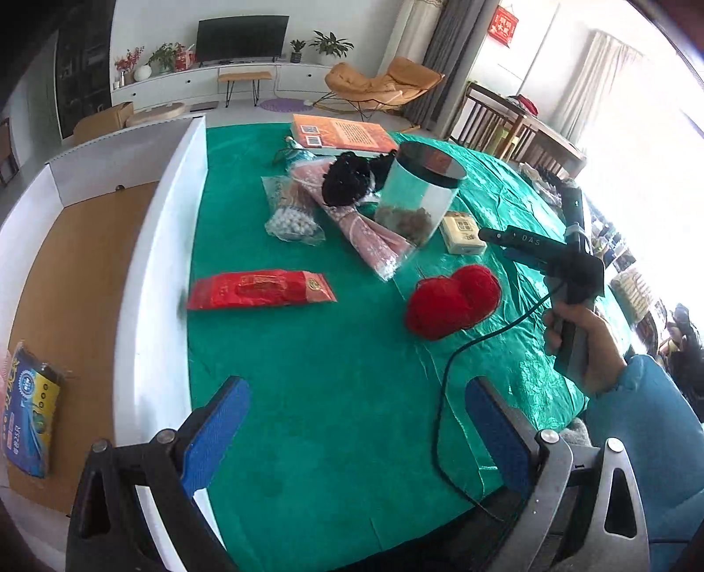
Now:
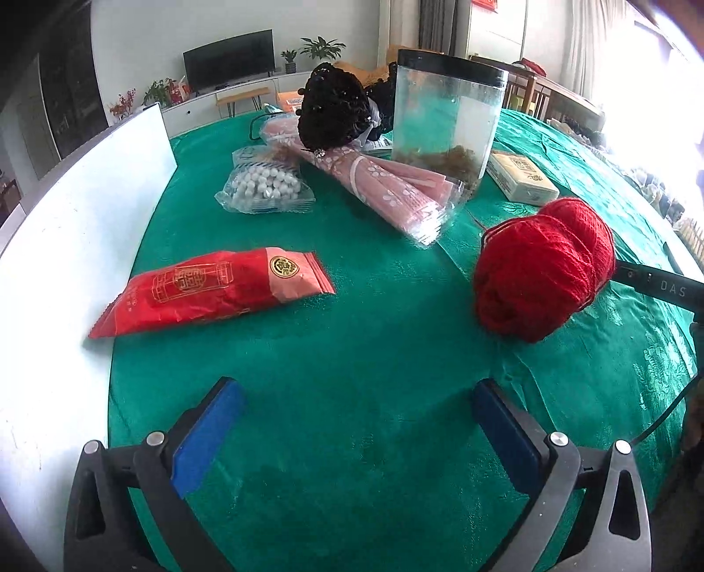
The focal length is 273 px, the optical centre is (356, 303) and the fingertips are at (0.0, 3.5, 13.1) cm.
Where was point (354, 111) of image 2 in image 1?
[360, 185]
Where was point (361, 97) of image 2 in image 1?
[366, 174]
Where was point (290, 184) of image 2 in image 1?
[311, 224]
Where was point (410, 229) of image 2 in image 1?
[378, 270]
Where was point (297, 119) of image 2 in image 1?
[320, 173]
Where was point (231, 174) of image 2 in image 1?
[271, 208]
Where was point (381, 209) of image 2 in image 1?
[364, 255]
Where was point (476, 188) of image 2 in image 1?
[426, 243]
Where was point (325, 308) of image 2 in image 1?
[328, 308]
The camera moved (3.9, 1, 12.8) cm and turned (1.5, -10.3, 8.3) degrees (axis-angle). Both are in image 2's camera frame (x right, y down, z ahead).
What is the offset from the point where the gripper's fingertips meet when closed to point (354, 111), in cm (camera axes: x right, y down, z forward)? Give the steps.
Same point in image 1: (360, 185)
Lens distortion: too large to triangulate
Depth ≈ 16.3 cm
Right of the camera ≈ -0.2 cm
Down from the camera ≈ -14.1 cm
From the fingertips = (right, down, depth) − fingertips = (-0.2, -14.1, 16.3) − (0.0, 3.5, 13.1) = (-0.2, -17.6, 3.2) cm
Would the fingertips close on that exact spot? no
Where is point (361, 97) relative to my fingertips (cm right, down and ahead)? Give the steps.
Same point in image 1: (366, 174)
Lens distortion: too large to triangulate
Depth ≈ 16.3 cm
Right of the camera ≈ 0.4 cm
Down from the camera ≈ -15.6 cm
From the fingertips = (right, down, depth) − fingertips = (0.4, -15.6, 16.3) − (0.0, 3.5, 13.1) = (0.4, -19.1, 3.2) cm
Would the fingertips close on that exact spot? no
